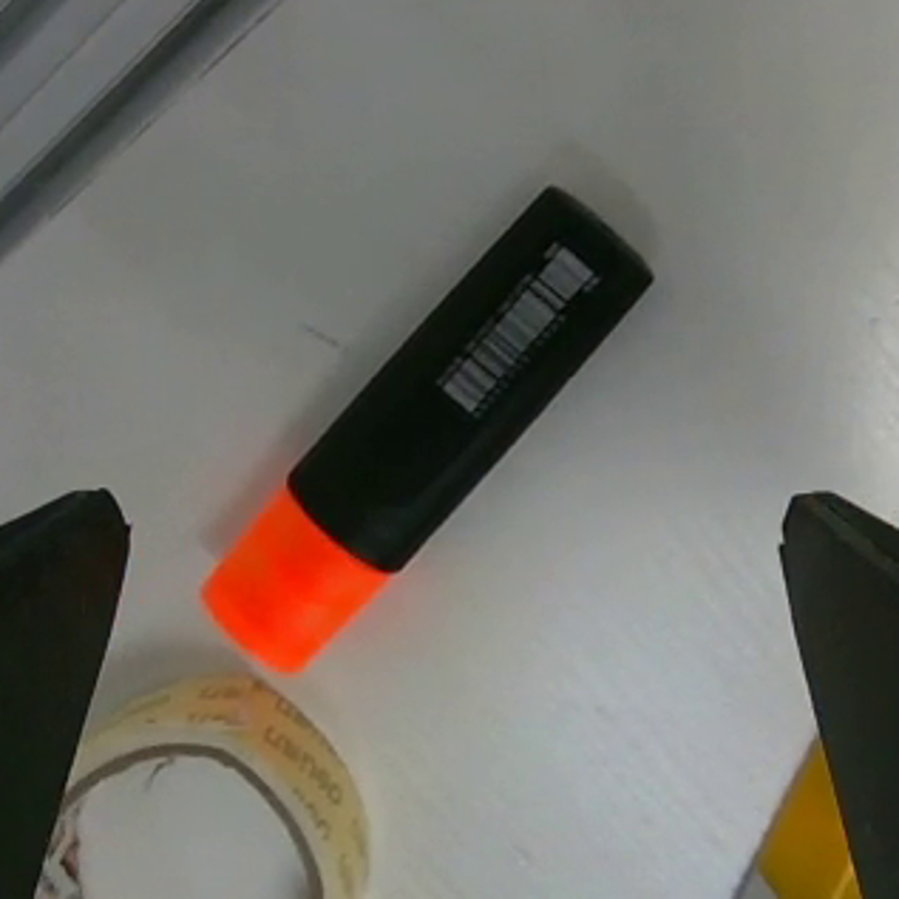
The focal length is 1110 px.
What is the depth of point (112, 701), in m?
0.242
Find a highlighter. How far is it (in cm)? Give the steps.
Position in the image: (429, 429)
Edge pixels: (235, 644), (608, 224)
Size in the image = √((608 − 235)² + (644 − 224)²) = 562 px
Real size ≈ 10.6 cm
Depth = focal length × real size ÷ size in the image = 1110 × 10.6 ÷ 562 = 20.9 cm
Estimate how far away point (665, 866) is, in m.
0.224
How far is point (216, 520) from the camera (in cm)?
22.3
